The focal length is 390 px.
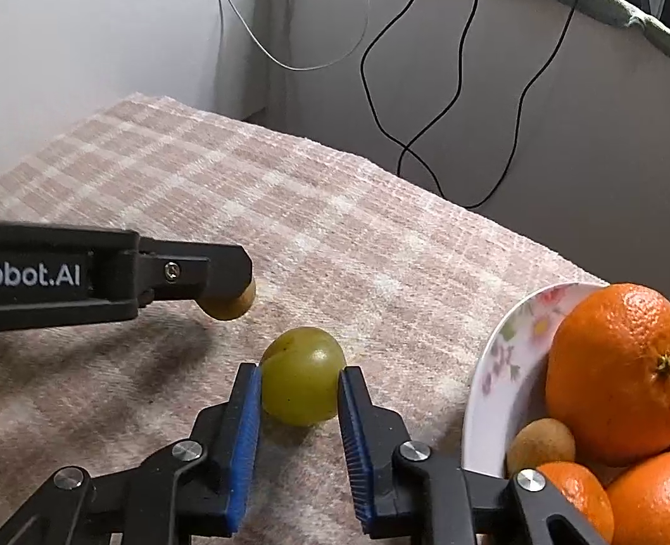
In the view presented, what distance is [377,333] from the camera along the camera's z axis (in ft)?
0.580

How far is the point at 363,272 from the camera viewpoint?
0.200 meters

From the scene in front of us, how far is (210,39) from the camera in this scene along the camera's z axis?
413mm

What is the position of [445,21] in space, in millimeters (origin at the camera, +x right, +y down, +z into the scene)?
(138, -294, 379)

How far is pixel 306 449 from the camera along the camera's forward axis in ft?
0.445

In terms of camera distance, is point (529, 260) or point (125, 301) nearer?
point (125, 301)

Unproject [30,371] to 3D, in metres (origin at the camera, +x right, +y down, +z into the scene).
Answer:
(-0.136, 0.045, 0.132)

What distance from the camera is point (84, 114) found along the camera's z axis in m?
0.302

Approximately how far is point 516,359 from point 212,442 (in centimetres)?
12.1

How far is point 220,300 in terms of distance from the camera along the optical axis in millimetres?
136

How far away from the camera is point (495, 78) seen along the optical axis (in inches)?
15.78

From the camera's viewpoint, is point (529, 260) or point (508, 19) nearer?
point (529, 260)

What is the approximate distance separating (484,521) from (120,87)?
440mm

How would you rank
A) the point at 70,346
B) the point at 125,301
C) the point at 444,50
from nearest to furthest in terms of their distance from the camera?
1. the point at 125,301
2. the point at 70,346
3. the point at 444,50

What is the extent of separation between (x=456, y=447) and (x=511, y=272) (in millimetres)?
116

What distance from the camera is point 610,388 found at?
0.107m

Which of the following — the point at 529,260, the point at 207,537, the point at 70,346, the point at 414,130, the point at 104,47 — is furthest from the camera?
the point at 414,130

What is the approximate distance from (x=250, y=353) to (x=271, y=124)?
1.757ft

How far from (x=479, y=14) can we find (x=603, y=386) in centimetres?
42.2

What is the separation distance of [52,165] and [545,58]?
50.8 centimetres

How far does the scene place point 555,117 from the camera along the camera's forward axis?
0.401 metres

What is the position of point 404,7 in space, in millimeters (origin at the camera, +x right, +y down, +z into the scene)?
(92, -319, 389)
